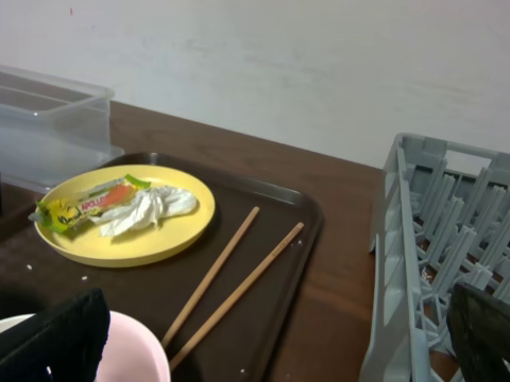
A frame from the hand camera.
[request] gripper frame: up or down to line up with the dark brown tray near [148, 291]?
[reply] down
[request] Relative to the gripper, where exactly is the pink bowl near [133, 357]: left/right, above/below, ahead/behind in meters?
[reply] left 0.085m, down 0.109m and forward 0.075m
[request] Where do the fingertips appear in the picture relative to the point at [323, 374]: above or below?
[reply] above
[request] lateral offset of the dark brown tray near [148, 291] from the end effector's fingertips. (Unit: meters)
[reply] left 0.110m
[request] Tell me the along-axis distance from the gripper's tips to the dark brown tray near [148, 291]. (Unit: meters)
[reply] ~0.168m
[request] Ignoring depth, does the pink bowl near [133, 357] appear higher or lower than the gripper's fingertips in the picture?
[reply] lower
